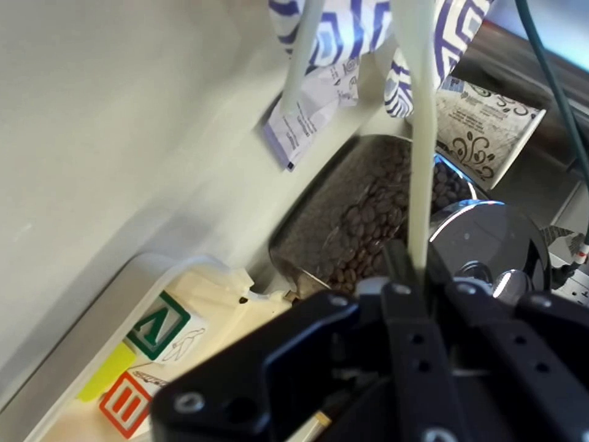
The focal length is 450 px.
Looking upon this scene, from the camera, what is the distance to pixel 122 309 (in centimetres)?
20.3

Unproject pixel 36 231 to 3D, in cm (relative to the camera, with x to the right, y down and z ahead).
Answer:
(-9.5, 0.4, 17.3)

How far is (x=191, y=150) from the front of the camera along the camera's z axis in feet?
0.71

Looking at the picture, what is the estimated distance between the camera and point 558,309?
0.11m

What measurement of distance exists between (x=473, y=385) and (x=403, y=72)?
9.07 inches

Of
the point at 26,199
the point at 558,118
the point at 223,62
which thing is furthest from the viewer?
the point at 558,118

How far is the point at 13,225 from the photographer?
16.3cm

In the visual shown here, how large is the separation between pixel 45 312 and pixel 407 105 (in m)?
0.26

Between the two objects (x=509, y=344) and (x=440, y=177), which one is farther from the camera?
(x=440, y=177)

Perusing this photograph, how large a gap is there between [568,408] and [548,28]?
500 mm

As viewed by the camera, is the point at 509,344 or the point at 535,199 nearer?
the point at 509,344

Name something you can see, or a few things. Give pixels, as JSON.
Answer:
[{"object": "white spoon", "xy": [421, 160]}]

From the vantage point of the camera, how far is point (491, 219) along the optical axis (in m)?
0.30

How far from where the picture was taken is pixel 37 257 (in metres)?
0.18

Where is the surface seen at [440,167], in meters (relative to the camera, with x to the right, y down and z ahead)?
(0.105, -0.039, 0.318)

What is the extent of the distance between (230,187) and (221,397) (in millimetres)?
188

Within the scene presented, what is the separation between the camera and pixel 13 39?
0.418ft

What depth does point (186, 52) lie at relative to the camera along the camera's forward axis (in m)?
0.18
